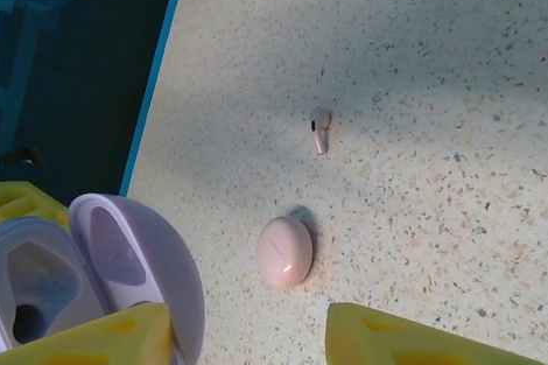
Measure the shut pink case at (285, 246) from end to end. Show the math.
Physical size ≈ 4.9 cm
Edges: (285, 216), (285, 289)
Size in pixels = 289 - 216 = 73 px
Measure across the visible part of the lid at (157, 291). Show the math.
Physical size ≈ 4.1 cm
Edges: (87, 194), (200, 350)
Size in pixels = sqrt((200 - 87)^2 + (350 - 194)^2) = 193 px
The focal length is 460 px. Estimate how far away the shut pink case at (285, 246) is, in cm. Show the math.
Distance from the camera = focal length * physical size / size in pixels = 460 * 4.9 / 73 = 30.9 cm
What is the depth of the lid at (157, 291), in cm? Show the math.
Distance from the camera = focal length * physical size / size in pixels = 460 * 4.1 / 193 = 9.8 cm
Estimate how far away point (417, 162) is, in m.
0.250
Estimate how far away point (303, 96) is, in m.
0.355
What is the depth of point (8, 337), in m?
0.090
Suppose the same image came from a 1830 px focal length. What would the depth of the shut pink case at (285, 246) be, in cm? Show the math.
Distance from the camera = focal length * physical size / size in pixels = 1830 * 4.9 / 73 = 122.8 cm
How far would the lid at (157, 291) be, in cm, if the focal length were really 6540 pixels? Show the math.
Distance from the camera = focal length * physical size / size in pixels = 6540 * 4.1 / 193 = 138.9 cm
